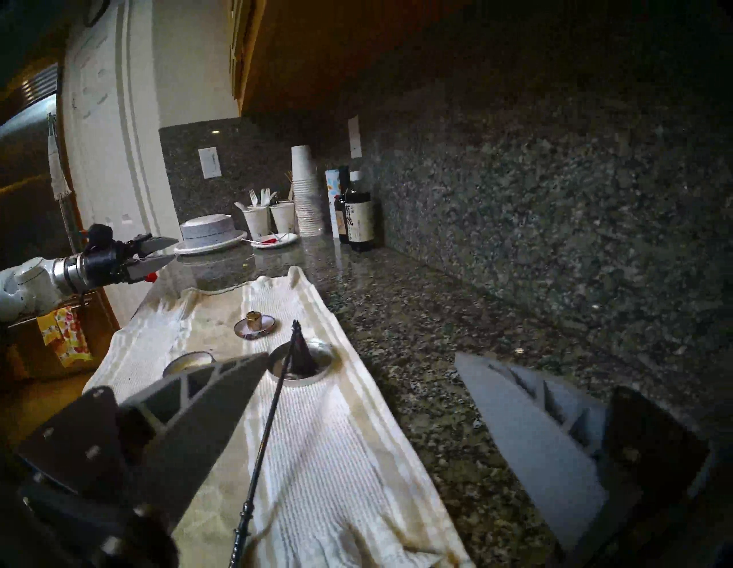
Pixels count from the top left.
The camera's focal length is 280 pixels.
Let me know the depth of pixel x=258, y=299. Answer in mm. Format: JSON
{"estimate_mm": 513}
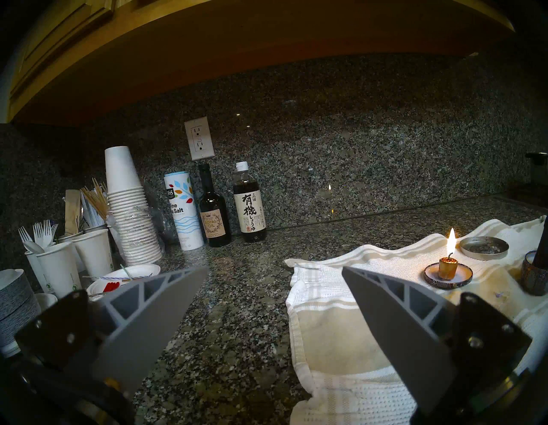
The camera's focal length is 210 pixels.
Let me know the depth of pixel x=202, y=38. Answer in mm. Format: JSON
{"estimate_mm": 364}
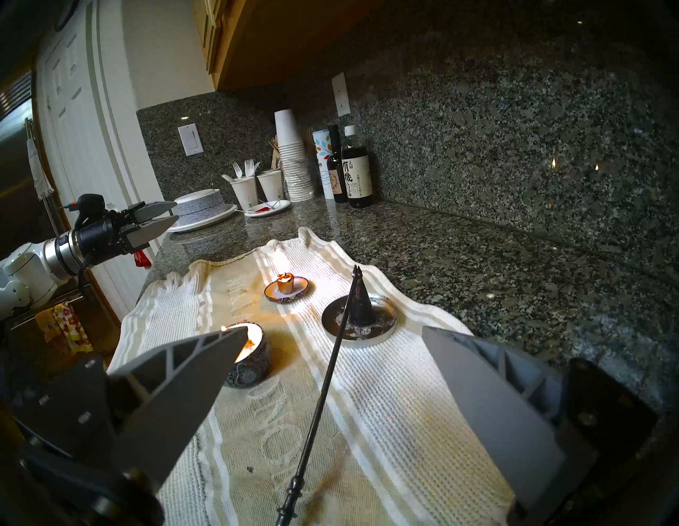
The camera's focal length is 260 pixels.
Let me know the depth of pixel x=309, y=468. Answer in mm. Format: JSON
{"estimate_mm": 154}
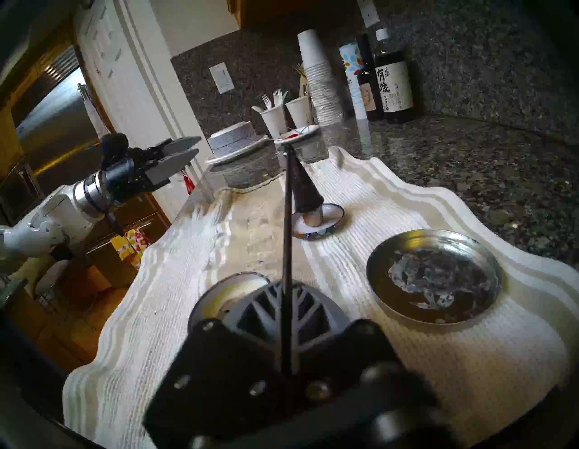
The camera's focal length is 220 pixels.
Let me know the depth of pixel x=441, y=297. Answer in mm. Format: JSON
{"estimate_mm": 119}
